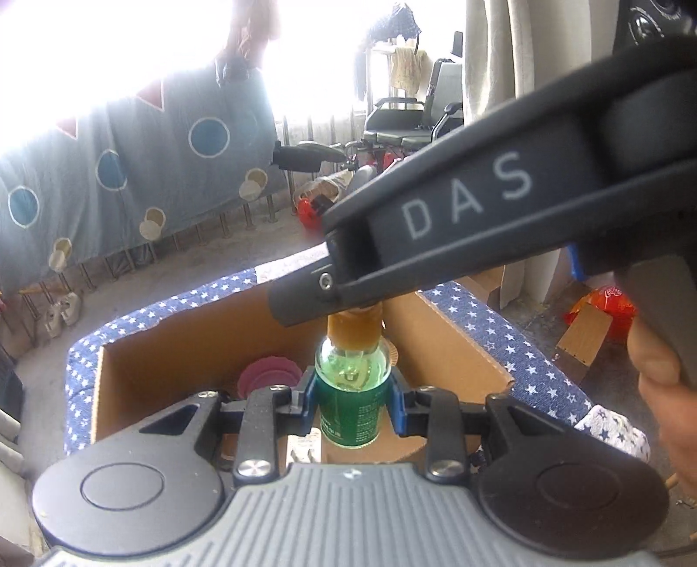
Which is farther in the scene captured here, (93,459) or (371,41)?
(371,41)

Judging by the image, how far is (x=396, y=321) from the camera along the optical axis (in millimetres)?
363

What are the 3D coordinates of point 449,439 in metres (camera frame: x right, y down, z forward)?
(0.025, 0.035, 0.073)

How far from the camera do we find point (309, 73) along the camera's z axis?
1.53 metres

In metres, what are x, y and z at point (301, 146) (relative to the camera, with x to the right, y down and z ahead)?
(-0.211, -0.642, 1.265)

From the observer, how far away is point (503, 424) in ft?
0.26

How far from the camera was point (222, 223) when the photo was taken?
68.69 inches

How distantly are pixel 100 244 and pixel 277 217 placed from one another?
1086 mm

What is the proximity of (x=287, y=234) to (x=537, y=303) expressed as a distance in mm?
1316

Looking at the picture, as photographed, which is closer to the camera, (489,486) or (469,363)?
(489,486)

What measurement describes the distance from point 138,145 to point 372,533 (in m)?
1.77

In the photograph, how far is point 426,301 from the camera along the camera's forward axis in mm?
298

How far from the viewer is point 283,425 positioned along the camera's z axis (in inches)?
4.10

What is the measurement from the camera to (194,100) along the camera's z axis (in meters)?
1.27

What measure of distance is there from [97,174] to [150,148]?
1.010ft

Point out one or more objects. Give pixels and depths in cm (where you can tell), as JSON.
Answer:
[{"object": "open cardboard box", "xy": [196, 349], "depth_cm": 31.9}, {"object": "amber dropper cap", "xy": [354, 334], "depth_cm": 10.5}, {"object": "small green glass bottle", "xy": [349, 406]}]

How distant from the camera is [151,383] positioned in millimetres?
309

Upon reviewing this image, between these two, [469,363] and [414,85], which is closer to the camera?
[469,363]
